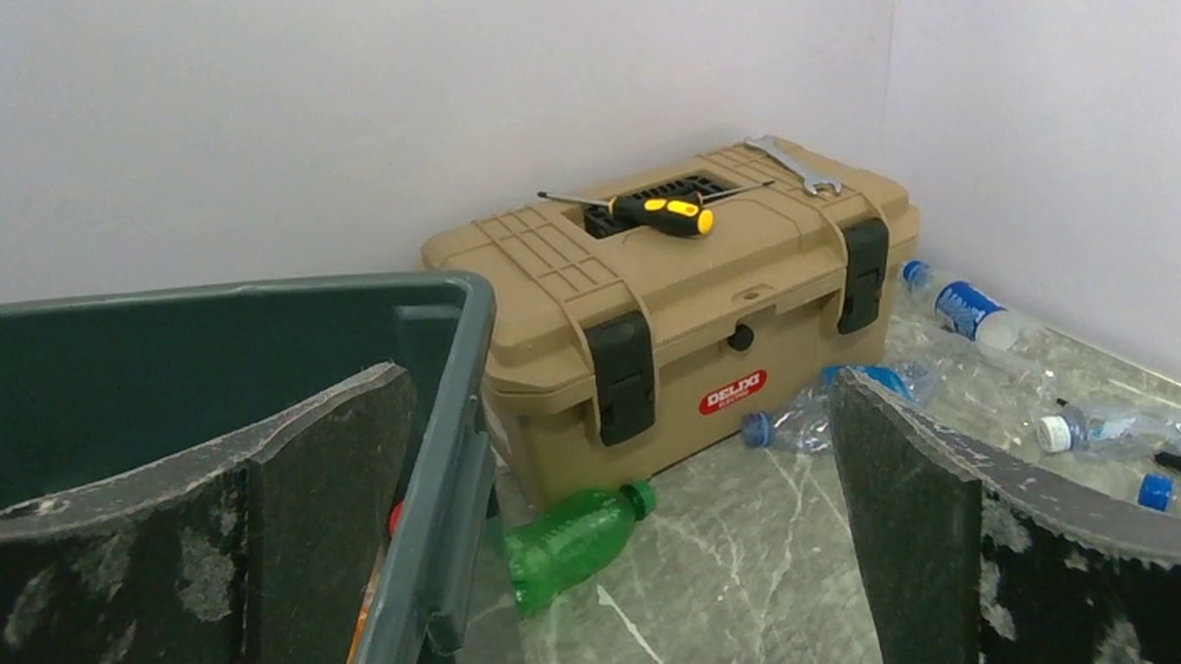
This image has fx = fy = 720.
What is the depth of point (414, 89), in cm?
62.5
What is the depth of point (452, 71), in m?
0.638
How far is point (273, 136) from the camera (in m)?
0.579
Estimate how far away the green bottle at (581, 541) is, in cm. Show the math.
True size ≈ 6.2 cm
Edge pixels: (560, 504), (598, 570)
Size in the image = √((598 − 560)² + (570 − 504)²) = 76 px
Distance = focal length × true size / size in the image = 720 × 6.2 / 76 = 58.7 cm
